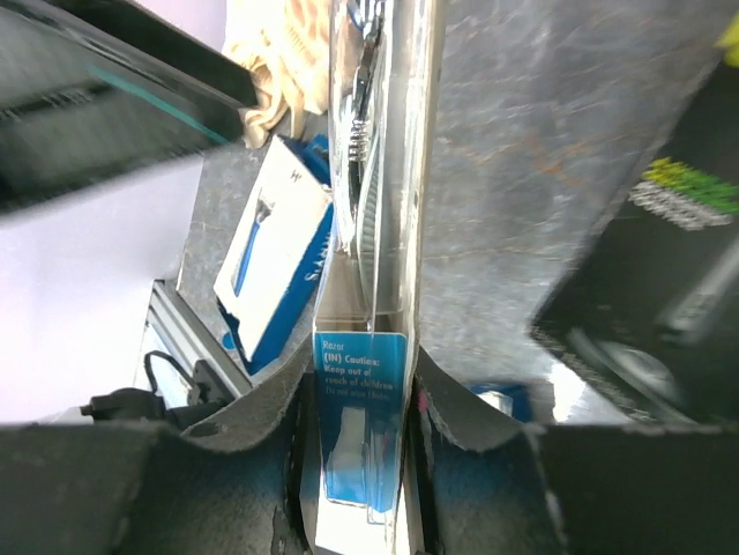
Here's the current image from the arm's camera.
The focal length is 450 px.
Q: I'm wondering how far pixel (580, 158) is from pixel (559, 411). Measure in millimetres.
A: 143 mm
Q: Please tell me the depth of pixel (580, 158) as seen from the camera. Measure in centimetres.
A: 25.3 cm
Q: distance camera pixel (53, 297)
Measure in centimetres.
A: 64.3 cm
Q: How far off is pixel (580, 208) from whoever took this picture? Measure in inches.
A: 9.9 in
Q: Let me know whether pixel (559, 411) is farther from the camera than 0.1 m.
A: Yes
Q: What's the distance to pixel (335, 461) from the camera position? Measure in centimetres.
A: 11.4 cm
